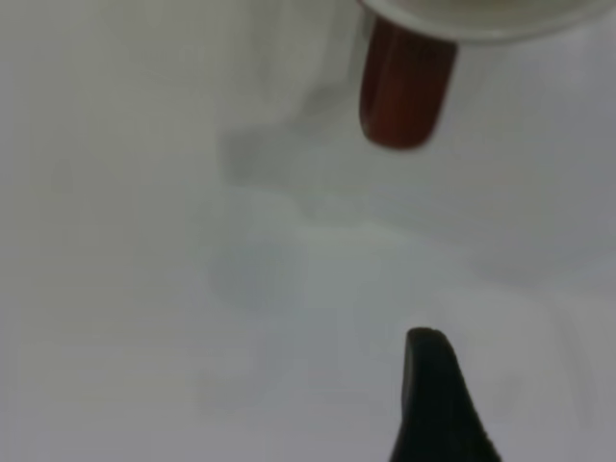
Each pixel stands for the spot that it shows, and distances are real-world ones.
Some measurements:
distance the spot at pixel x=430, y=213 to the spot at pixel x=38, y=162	161 millimetres
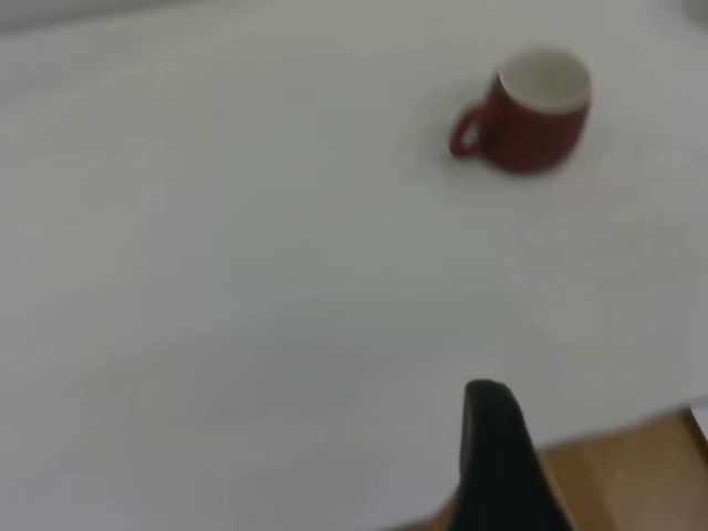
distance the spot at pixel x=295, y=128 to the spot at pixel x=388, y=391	275 millimetres
